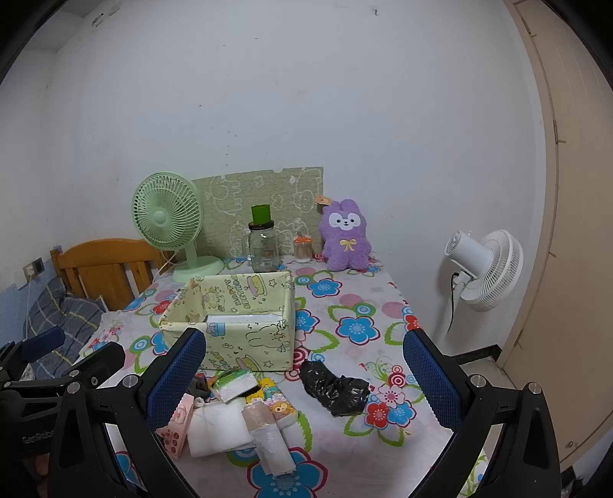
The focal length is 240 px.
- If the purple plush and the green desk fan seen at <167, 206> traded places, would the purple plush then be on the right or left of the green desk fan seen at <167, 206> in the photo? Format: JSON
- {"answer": "left"}
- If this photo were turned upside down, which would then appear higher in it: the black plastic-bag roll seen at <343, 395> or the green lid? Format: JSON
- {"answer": "the black plastic-bag roll"}
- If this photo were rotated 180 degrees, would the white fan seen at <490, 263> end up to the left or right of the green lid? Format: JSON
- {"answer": "left"}
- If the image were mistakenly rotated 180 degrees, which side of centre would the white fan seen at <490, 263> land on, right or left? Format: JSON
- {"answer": "left"}
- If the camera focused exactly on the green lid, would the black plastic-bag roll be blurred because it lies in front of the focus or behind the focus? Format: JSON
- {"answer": "in front of the focus"}
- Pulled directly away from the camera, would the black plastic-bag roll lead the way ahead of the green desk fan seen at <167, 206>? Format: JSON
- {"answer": "no"}
